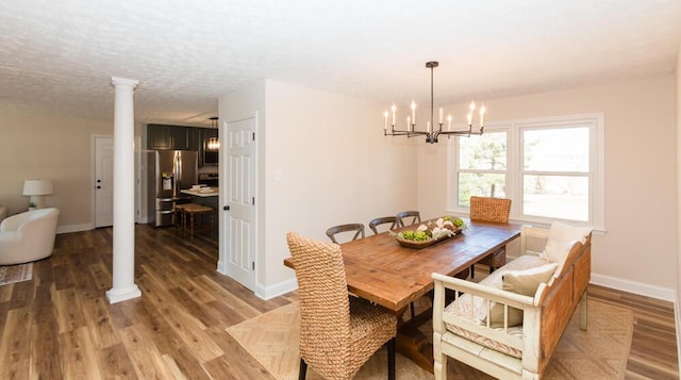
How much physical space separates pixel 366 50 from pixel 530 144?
2.90 metres

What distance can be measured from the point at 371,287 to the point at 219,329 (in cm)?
168

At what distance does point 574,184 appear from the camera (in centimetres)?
398

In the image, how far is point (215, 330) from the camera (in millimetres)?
2775

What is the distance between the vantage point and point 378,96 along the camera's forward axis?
4.20m

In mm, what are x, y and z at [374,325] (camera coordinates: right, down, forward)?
(200, 804, 1956)

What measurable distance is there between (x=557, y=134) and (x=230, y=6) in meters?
4.01

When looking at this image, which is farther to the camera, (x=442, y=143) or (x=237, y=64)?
(x=442, y=143)

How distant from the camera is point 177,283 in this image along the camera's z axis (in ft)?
12.5

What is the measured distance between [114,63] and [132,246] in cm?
181

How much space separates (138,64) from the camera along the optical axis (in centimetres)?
286

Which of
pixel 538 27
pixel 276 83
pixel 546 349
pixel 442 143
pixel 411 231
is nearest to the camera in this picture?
pixel 546 349

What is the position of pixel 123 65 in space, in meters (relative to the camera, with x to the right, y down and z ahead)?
(-1.91, -1.10, 2.89)

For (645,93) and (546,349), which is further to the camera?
(645,93)

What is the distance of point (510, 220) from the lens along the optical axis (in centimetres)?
444

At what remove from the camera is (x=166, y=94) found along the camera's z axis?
405 cm

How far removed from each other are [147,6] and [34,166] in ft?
20.3

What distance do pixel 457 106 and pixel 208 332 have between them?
4.24 m

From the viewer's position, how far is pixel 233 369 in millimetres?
2252

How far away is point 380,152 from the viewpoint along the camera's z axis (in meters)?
4.73

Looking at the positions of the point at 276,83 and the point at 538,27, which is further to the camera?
the point at 276,83

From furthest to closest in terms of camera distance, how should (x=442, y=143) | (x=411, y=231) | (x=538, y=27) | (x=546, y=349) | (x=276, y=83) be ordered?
(x=442, y=143), (x=276, y=83), (x=411, y=231), (x=538, y=27), (x=546, y=349)

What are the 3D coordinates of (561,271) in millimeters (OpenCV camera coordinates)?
(1151, 427, 1713)
